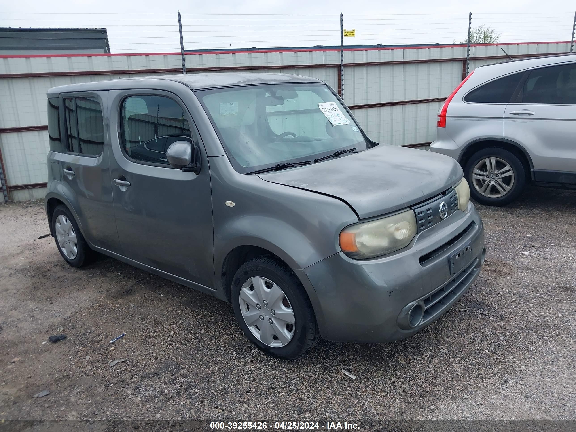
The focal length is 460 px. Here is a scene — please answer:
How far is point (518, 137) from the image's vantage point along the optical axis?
5707 millimetres

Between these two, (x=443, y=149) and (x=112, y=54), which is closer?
(x=443, y=149)

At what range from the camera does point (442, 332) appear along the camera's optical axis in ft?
10.8

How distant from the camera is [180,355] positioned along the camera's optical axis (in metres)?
3.23

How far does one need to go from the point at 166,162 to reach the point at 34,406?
5.86 feet

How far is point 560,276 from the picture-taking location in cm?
407

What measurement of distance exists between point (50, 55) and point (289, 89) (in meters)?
5.84

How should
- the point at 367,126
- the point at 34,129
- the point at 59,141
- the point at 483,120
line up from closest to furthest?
the point at 59,141 → the point at 483,120 → the point at 34,129 → the point at 367,126

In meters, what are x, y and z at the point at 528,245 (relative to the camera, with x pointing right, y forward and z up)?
(2.50, 4.82, -0.31)

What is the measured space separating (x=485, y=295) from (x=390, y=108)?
7009 millimetres

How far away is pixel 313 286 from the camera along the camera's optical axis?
8.63ft

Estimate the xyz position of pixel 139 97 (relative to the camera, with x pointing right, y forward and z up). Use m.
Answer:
(-1.15, 3.61, 0.93)

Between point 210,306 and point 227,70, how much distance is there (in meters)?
5.89

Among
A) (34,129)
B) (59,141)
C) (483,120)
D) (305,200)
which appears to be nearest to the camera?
(305,200)

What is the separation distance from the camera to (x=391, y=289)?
8.31ft

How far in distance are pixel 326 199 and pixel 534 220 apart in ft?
13.3

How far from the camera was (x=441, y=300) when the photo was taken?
2.89m

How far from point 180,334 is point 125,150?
153 cm

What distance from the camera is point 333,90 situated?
4.17 metres

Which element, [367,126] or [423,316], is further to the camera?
[367,126]

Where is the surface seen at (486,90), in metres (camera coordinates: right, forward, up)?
(2.59, 6.05, 1.63)

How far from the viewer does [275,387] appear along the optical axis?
2828 millimetres

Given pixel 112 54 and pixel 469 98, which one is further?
pixel 112 54
